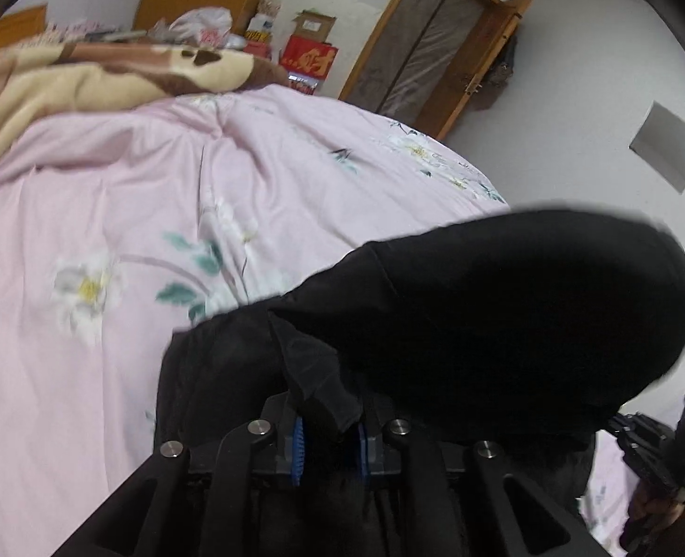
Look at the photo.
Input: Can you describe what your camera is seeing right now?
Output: My gripper's dark jaws are at the bottom, up against a piece of black fabric on a bed covered with a pale pink floral sheet. A tan and brown blanket lies toward the back of the bed, with boxes and a plastic bag beyond it. A wooden-framed door or panel and a pale wall are in the background, and part of another dark device with a hand on it shows at the right edge.
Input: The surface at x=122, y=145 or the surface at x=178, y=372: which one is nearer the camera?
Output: the surface at x=178, y=372
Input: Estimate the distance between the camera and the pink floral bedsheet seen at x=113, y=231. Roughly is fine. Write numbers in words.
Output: nine inches
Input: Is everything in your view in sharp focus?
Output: No, parts of the image are blurry, especially the edge of the raised black fabric at the right.
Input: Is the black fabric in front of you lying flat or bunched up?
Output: Bunched up and partly raised
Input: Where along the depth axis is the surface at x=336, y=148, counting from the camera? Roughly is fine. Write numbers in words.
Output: twenty-two inches
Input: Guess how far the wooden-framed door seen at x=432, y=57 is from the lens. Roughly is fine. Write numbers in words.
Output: eighty-one inches
